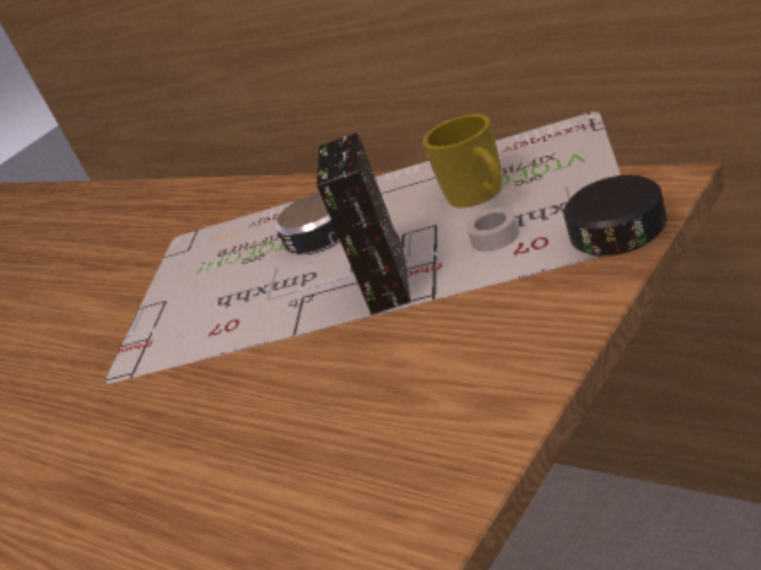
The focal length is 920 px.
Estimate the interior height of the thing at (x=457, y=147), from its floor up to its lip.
0.070m

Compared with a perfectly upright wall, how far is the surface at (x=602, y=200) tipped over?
90°

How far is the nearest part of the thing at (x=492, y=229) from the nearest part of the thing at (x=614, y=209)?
0.054m

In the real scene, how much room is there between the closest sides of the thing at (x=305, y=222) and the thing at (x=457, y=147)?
0.101m

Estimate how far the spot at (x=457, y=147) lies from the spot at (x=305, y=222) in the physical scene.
0.183m

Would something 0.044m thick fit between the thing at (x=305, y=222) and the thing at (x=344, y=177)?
yes

